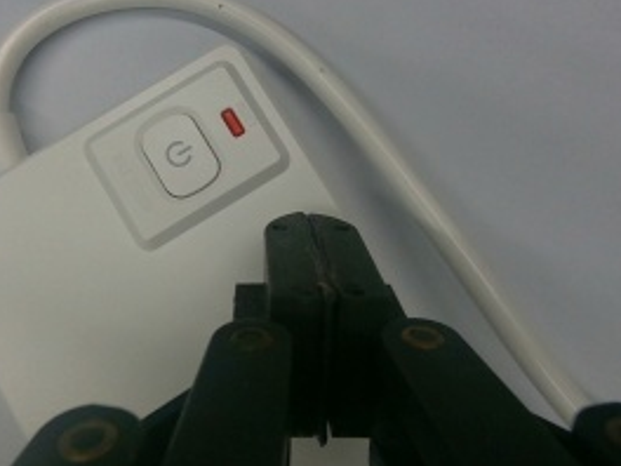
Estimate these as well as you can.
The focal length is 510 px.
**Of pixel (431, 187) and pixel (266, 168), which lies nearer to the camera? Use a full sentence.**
Looking at pixel (431, 187) and pixel (266, 168), what sits nearer the lens is pixel (266, 168).

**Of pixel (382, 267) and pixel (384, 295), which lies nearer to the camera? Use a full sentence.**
Looking at pixel (382, 267) and pixel (384, 295), what sits nearer the lens is pixel (384, 295).

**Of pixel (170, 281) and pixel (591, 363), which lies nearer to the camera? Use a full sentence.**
Looking at pixel (170, 281) and pixel (591, 363), what sits nearer the lens is pixel (170, 281).

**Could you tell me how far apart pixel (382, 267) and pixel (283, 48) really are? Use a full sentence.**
As the crow flies, pixel (382, 267) to pixel (283, 48) is 62 millimetres.

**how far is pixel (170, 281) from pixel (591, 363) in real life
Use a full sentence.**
Between pixel (591, 363) and pixel (170, 281), the distance is 110 millimetres.

